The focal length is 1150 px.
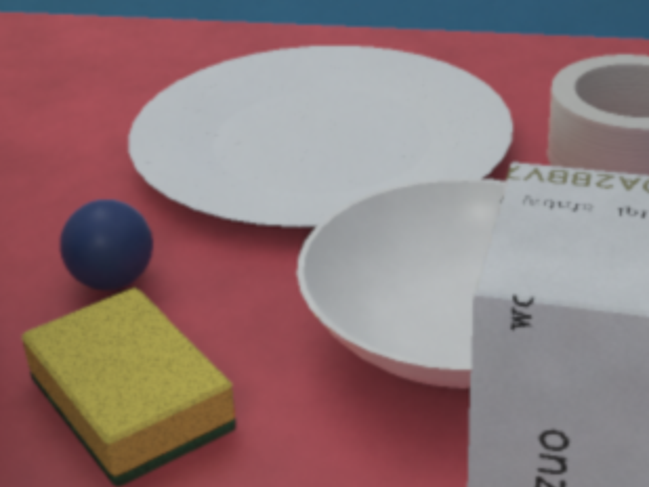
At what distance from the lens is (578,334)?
0.247 meters

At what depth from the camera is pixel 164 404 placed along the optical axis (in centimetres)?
51.3

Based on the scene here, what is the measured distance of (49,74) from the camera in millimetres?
877

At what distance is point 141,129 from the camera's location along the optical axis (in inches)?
30.11

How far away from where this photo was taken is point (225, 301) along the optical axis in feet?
2.046

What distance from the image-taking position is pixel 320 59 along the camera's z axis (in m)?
0.849

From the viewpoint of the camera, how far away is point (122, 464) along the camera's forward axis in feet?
1.658

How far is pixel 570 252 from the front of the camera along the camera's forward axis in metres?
0.259
